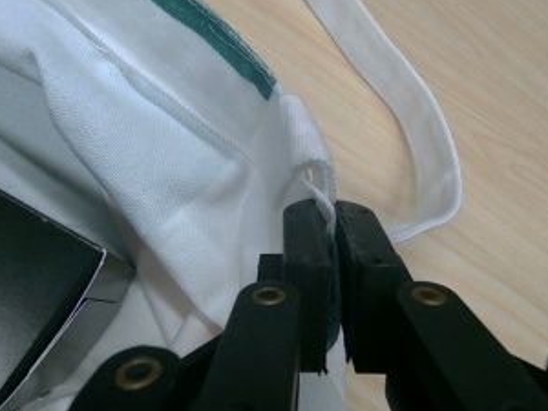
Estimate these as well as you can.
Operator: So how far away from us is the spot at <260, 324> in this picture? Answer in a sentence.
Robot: Its depth is about 64 mm.
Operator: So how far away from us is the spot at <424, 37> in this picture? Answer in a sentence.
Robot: Its depth is about 229 mm.
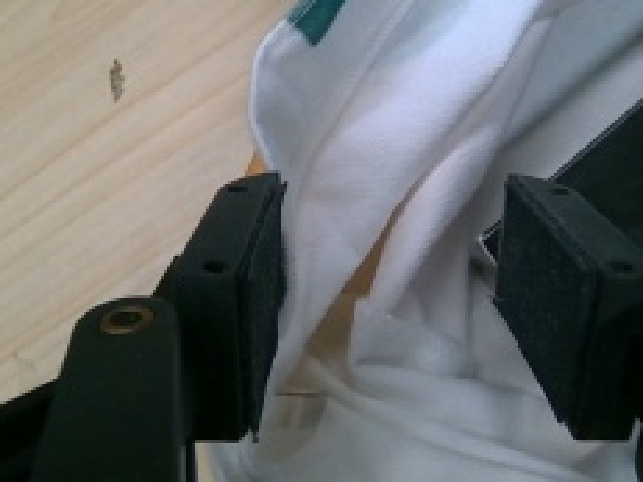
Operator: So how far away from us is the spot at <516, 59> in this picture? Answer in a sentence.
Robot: Its depth is about 157 mm.
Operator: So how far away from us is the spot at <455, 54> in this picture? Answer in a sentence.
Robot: Its depth is about 142 mm.
